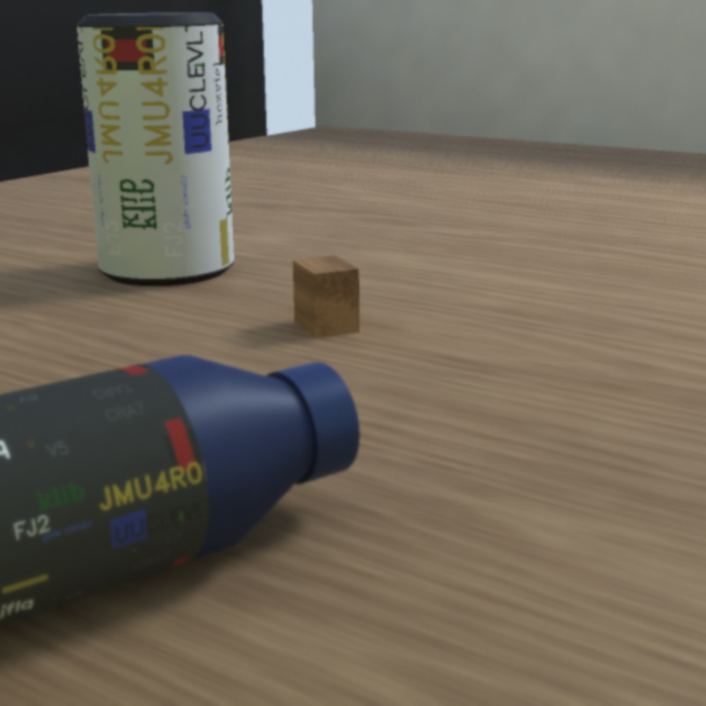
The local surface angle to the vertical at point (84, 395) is 77 deg.
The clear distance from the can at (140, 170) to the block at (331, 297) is 7.8cm.
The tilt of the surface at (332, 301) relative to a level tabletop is 90 deg.
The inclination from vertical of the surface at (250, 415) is 34 deg.
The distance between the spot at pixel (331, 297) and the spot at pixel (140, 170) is 12.2cm.
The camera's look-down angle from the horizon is 18 deg.
